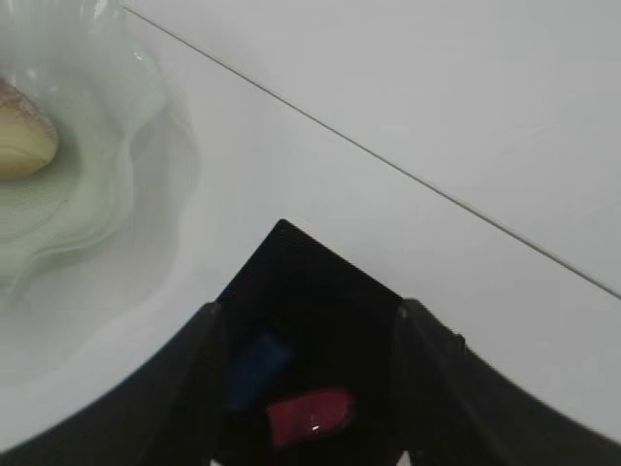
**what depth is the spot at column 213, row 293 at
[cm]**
26.6cm

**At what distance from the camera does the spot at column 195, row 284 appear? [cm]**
26.8cm

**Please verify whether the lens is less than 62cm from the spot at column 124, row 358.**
Yes

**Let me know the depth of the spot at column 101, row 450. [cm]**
6.2cm

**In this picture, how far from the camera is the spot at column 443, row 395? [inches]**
3.3in

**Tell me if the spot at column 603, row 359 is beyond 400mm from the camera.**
No

